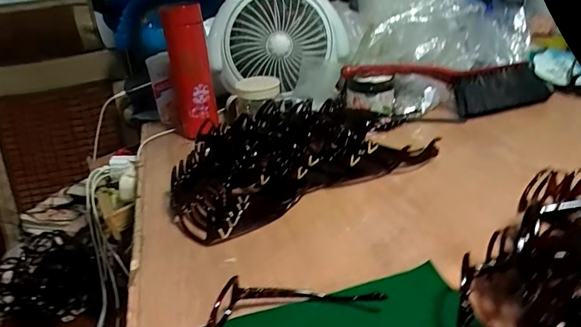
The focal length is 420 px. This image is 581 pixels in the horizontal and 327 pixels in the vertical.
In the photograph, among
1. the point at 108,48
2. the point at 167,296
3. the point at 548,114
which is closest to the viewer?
the point at 167,296

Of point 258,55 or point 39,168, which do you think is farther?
point 39,168

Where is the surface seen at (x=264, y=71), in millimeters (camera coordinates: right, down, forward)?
(-49, -173, 792)

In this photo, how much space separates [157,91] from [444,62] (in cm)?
53.8

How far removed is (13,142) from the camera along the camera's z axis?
1086 millimetres

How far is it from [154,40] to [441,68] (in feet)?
2.398

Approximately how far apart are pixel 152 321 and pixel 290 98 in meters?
0.485

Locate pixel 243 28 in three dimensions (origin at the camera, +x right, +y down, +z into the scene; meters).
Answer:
(-0.088, -0.253, 0.794)

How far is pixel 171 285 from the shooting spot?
43.9cm

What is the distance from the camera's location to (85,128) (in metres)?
1.136

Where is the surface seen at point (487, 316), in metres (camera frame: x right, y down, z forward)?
(0.172, 0.133, 0.367)

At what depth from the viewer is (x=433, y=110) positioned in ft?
2.602

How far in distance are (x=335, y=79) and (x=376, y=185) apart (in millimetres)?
320

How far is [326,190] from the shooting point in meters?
0.556

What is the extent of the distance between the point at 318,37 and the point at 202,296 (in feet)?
1.802

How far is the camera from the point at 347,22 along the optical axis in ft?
2.758

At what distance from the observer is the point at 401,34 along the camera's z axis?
0.771 metres

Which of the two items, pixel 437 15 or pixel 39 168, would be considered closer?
pixel 437 15

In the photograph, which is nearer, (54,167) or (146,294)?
(146,294)

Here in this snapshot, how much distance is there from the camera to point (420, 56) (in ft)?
2.510

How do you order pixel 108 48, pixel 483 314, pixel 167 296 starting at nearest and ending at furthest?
1. pixel 483 314
2. pixel 167 296
3. pixel 108 48

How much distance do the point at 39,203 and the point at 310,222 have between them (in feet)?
2.861

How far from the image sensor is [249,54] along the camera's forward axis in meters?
0.796
